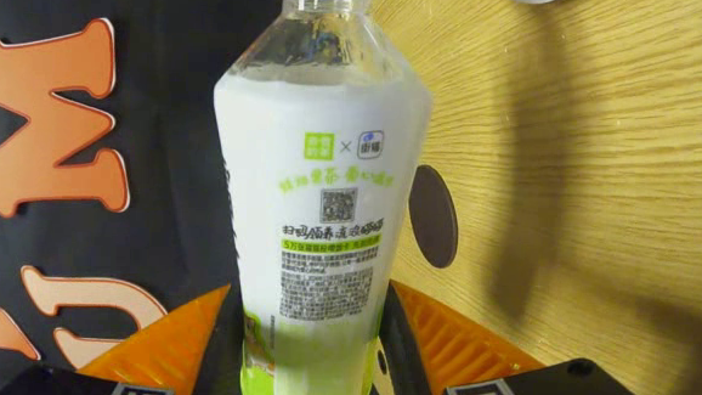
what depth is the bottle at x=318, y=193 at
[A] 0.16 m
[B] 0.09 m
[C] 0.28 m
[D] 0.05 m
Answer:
[B] 0.09 m
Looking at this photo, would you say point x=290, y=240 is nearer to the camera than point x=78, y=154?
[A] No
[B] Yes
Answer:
[B] Yes
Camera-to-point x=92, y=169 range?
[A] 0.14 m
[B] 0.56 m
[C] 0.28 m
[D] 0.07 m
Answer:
[B] 0.56 m
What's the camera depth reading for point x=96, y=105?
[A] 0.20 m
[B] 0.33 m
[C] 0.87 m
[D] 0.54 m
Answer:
[D] 0.54 m
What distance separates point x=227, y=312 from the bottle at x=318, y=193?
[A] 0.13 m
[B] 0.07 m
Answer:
[B] 0.07 m
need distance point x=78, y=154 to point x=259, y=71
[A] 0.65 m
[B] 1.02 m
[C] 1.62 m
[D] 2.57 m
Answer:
[A] 0.65 m
